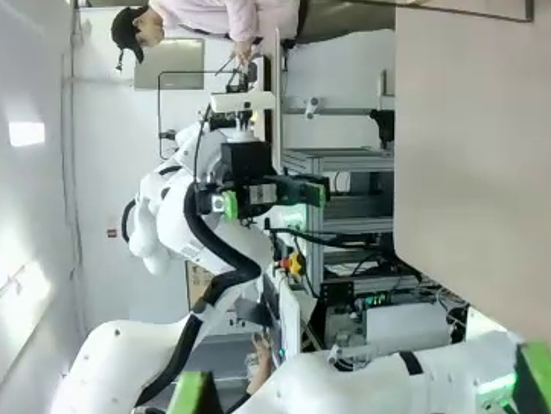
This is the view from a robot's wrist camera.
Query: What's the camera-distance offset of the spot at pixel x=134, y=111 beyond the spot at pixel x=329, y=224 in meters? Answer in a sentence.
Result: The spot at pixel x=134, y=111 is farther from the camera than the spot at pixel x=329, y=224 by 3.48 m.
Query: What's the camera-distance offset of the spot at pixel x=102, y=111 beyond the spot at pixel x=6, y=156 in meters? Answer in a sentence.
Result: The spot at pixel x=102, y=111 is farther from the camera than the spot at pixel x=6, y=156 by 1.85 m.
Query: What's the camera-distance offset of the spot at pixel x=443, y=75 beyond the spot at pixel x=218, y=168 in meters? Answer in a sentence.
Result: The spot at pixel x=443, y=75 is farther from the camera than the spot at pixel x=218, y=168 by 0.11 m.
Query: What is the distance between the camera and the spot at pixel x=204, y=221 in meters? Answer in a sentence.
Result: The z-distance from the camera to the spot at pixel x=204, y=221 is 0.72 m.
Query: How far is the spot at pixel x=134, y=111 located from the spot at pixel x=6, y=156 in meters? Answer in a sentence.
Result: The segment joining the spot at pixel x=134, y=111 and the spot at pixel x=6, y=156 has a length of 2.11 m.
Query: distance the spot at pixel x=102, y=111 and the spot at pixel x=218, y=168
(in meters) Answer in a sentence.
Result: Measured in 3D, the distance from the spot at pixel x=102, y=111 to the spot at pixel x=218, y=168 is 5.43 m.
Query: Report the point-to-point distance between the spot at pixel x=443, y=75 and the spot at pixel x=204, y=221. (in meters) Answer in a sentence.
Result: The distance of the spot at pixel x=443, y=75 from the spot at pixel x=204, y=221 is about 0.41 m.
